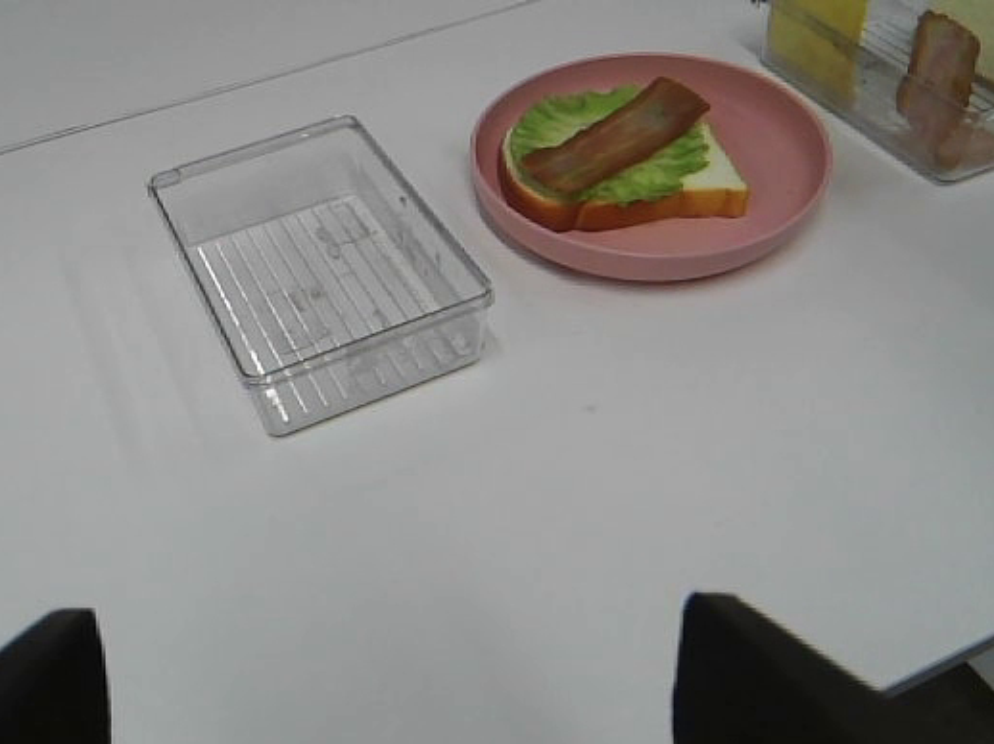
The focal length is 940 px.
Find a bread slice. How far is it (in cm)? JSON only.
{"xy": [714, 192], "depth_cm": 54.7}
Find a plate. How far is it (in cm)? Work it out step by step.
Location: (764, 125)
Edge pixels: (473, 167), (829, 167)
Span in pixels = 829 - 473 = 356 px
Real span ≈ 20.4 cm
Depth = focal length × real span / span in pixels = 940 × 20.4 / 356 = 53.9 cm
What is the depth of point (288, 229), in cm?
59.0
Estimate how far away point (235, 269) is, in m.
0.569
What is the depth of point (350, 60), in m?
0.724
